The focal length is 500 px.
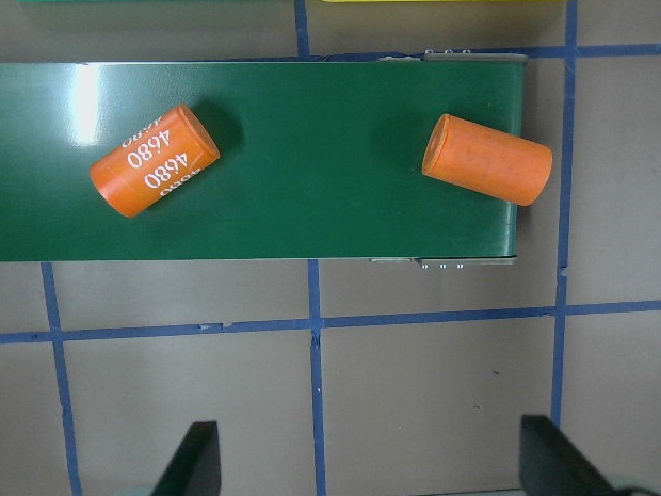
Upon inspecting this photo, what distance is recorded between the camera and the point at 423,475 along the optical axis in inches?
20.15

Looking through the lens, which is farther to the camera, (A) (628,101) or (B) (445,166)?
(A) (628,101)

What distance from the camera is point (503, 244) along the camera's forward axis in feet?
1.315

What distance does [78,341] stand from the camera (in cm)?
47.4

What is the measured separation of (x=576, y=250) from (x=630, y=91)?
0.152 m

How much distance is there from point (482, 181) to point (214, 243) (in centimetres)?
21.1

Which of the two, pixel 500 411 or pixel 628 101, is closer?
pixel 628 101

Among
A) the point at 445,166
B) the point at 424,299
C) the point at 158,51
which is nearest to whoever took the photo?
the point at 445,166

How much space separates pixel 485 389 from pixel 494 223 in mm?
192

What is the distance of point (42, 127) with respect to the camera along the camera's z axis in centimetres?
37.6

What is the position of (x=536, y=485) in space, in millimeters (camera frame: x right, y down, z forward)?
(56, 64, 134)

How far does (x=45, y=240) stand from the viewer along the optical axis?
1.267 feet

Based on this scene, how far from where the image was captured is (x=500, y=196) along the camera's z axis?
1.246 ft

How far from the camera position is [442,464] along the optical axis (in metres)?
0.510

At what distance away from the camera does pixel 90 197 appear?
385mm

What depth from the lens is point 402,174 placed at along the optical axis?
39.0cm

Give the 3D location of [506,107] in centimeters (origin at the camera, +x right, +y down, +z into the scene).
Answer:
(13.7, -10.9, 38.6)

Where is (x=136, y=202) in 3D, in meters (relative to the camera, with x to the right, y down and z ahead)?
(-0.144, -0.034, 0.369)

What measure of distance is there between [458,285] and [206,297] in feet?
0.794

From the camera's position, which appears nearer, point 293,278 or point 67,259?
point 67,259

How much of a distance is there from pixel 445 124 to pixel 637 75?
223 mm

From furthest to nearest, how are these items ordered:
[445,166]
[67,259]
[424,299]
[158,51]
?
[424,299]
[158,51]
[67,259]
[445,166]

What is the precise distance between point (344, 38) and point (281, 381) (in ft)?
1.065
